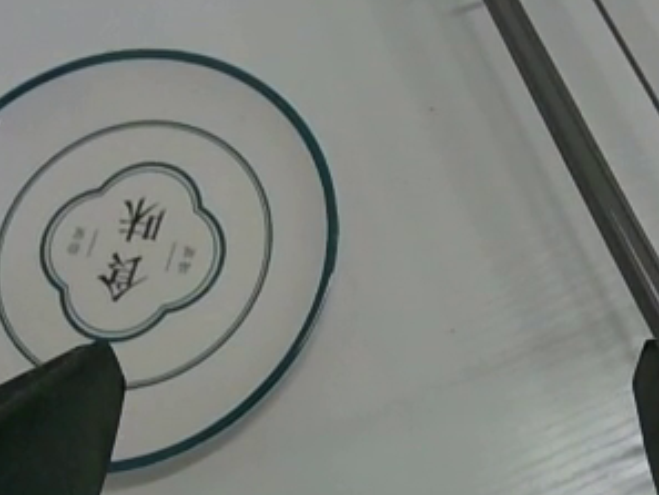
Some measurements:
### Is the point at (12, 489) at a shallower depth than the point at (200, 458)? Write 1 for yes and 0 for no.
1

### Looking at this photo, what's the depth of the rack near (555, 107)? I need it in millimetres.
346

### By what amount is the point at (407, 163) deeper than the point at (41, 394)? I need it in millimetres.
237

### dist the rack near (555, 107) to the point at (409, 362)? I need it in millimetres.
119

